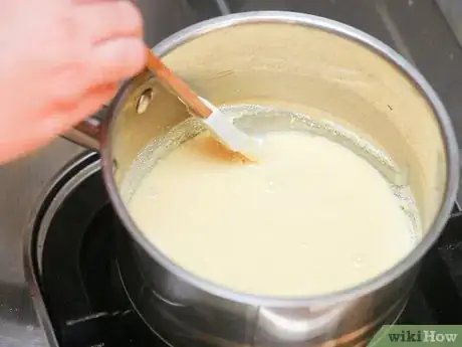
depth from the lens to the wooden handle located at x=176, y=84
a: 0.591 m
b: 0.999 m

a

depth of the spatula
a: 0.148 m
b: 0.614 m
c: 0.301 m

b

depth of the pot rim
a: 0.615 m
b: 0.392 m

a

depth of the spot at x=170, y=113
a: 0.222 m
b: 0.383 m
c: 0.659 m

c

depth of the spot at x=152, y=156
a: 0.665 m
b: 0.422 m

a

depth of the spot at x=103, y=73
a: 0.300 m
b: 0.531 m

b

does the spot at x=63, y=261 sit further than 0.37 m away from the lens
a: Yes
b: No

a

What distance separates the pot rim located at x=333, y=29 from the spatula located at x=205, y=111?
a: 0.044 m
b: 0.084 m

b

